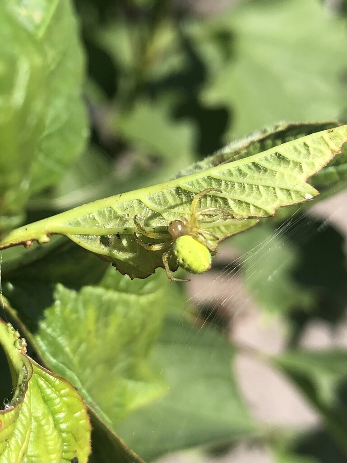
In this picture, how far from the camera is the spider at 185,239 (centimeters)?

9.8cm

Which of point 231,196 and point 66,64 is the camera farther from?

point 66,64

What's the range from the camera to the green leaf at 106,343 (centimeters)?

11.0cm

How far is point 10,280 from me, looking through this camera (centimeters)?

10.4cm

Not the pixel distance, the real one: how far is point 231,196 from the green leaf at 106,343 (centimeters)?

3.7cm

